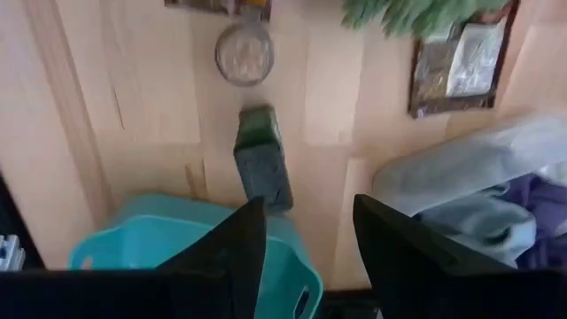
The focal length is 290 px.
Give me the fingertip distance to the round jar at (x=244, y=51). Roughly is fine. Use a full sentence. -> The round jar at (x=244, y=51) is located 12 centimeters from the end effector's fingertips.
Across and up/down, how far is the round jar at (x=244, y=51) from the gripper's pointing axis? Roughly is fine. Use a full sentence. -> To center the round jar at (x=244, y=51) on the tool axis, the gripper moves 3 centimeters left and 6 centimeters up.
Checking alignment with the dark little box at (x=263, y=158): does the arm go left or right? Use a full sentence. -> The lateral correction needed for the dark little box at (x=263, y=158) is to the left.
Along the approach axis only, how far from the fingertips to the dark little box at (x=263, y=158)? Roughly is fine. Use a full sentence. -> The dark little box at (x=263, y=158) lies ahead of the gripper tips, along the gripper axis, by 8 centimeters.
